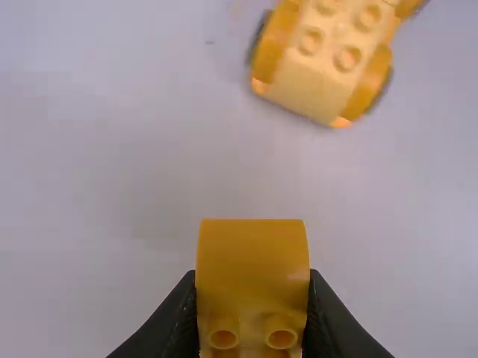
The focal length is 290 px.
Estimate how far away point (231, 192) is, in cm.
16.1
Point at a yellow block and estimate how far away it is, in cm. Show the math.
Position in the image: (252, 268)
Edges: (196, 288), (308, 288)
Span in pixels = 308 − 196 = 112 px
Actual span ≈ 3.1 cm
Depth = focal length × actual span / span in pixels = 290 × 3.1 / 112 = 8.0 cm
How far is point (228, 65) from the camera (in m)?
0.149
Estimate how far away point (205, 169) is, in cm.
16.0
